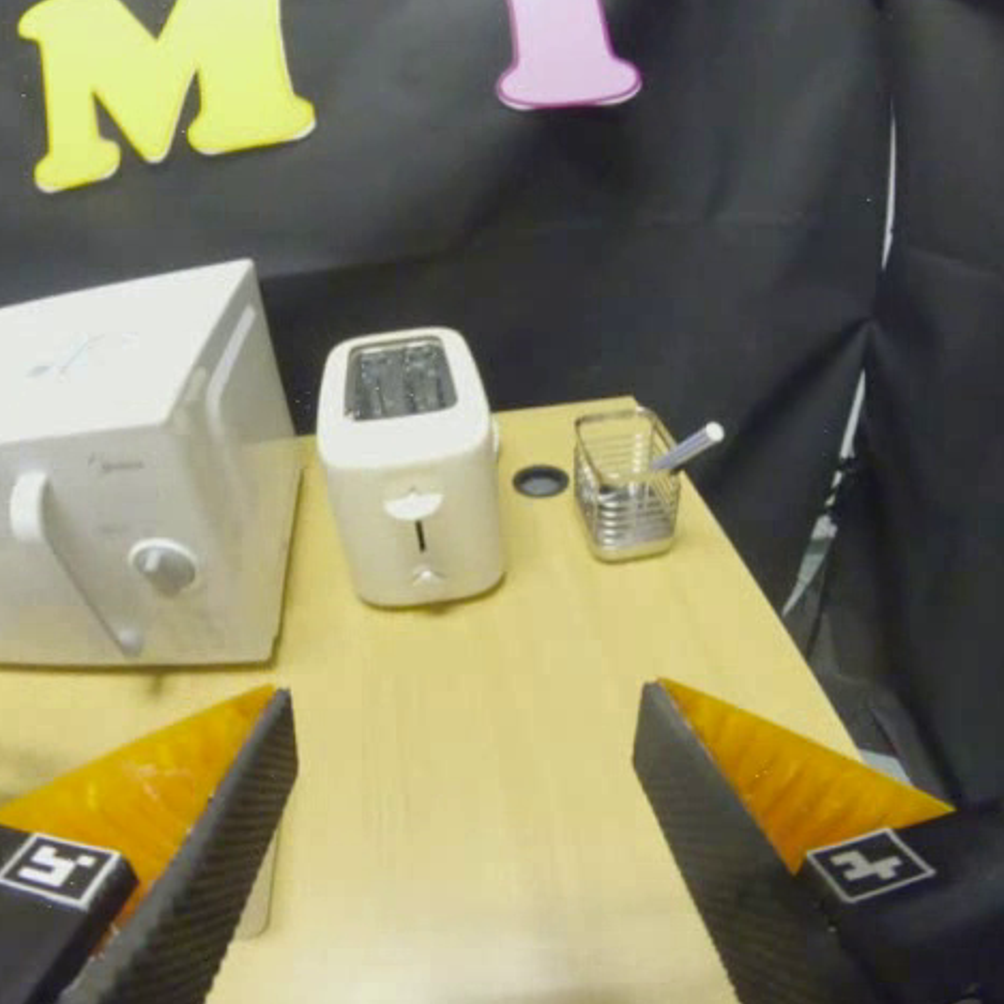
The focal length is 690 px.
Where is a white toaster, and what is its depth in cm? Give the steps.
Location: (405, 424)
Edges: (327, 482), (497, 452)
Size in pixels = √((497 - 327)² + (482 - 452)²) = 173 px
Physical size ≈ 12.1 cm
Depth = focal length · physical size / size in pixels = 690 · 12.1 / 173 = 48.3 cm
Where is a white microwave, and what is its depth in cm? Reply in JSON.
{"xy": [26, 489], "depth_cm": 35.0}
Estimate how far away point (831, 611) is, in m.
1.139
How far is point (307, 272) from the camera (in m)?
0.785
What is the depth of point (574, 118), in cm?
71.3
